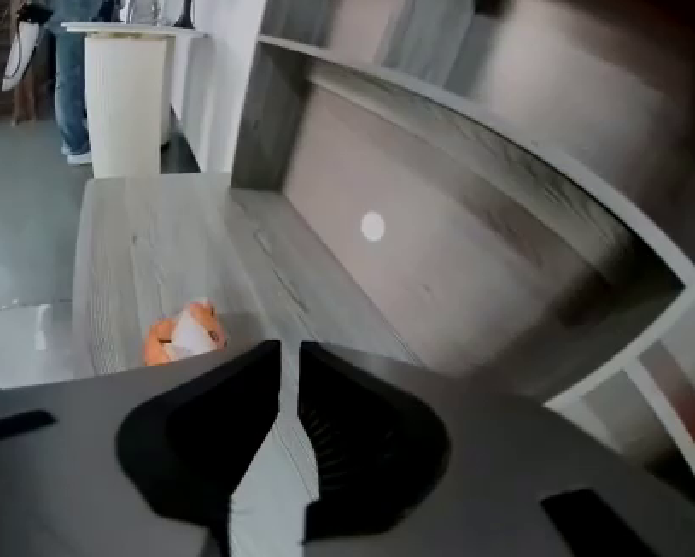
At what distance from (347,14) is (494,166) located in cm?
38.1

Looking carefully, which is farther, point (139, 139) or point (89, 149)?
point (89, 149)

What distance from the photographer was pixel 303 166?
527 mm

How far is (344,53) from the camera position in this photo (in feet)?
1.177

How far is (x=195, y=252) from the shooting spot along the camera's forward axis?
383 millimetres

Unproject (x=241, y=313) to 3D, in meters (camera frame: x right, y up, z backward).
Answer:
(-0.150, -0.055, -0.356)

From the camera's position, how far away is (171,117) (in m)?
1.454

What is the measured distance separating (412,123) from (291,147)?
32.7 centimetres

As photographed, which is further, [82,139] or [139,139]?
[82,139]

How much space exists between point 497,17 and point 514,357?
0.419 meters

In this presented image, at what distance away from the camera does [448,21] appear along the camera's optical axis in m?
0.201

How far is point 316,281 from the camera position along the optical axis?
0.459m

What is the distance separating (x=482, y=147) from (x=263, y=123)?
42.8 centimetres

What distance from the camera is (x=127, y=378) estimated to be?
6.0cm

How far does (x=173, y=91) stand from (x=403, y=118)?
7.118ft

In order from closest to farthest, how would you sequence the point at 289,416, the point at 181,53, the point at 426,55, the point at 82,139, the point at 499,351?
the point at 426,55
the point at 289,416
the point at 499,351
the point at 82,139
the point at 181,53

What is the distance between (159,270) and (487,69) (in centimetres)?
53.0

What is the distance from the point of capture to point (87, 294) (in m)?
0.252

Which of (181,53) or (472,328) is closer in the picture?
(472,328)

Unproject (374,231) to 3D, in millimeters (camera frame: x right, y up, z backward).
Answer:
(48, 79, -441)

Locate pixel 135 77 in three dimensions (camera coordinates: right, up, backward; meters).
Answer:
(-0.675, 0.634, -0.491)

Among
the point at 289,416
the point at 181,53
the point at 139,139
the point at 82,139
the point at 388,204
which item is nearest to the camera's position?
the point at 289,416

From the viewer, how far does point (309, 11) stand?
12.70 inches
